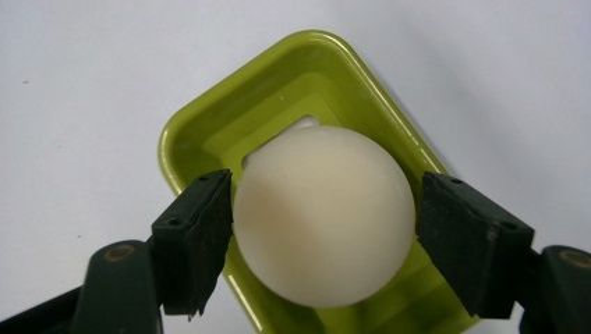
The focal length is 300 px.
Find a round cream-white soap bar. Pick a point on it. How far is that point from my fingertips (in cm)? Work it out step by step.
Where the fingertips would meet: pixel (318, 190), depth ≈ 11.2 cm
Round cream-white soap bar: pixel (325, 205), depth ≈ 9.9 cm
Ahead = object depth - fingertip depth = 9.9 - 11.2 = -1.3 cm
Right of the fingertips ≈ 0.1 cm
Down from the fingertips ≈ 0.4 cm
Straight-line distance = √(ahead² + right² + down²) = √((-1.3)² + 0.1² + 0.4²) = 1.4 cm
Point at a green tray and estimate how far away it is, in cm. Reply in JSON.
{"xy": [308, 80], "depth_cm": 14.0}
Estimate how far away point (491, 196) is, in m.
0.138
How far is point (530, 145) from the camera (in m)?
0.138
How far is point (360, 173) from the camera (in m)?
0.100
